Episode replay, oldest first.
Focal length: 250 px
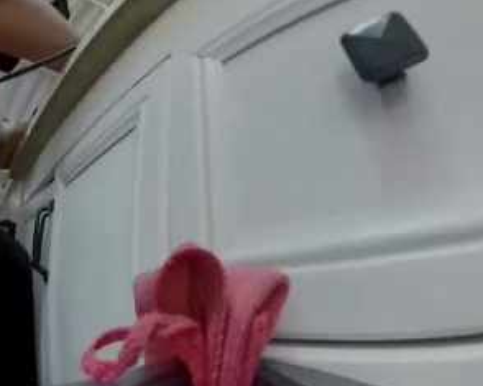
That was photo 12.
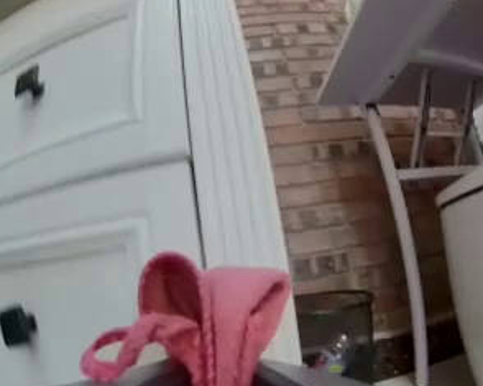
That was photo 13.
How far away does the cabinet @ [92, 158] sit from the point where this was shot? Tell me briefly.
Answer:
The cabinet @ [92, 158] lies at roughly 16.5 centimeters from the camera.
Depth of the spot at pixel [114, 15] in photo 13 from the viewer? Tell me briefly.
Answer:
The camera sees the spot at pixel [114, 15] in photo 13 at a depth of 21.2 centimeters.
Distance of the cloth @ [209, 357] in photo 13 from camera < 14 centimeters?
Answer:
Yes
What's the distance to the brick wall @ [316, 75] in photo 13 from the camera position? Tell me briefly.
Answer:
The brick wall @ [316, 75] in photo 13 is at a depth of 78.3 centimeters.
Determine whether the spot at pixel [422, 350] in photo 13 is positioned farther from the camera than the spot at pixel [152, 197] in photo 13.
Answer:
Yes
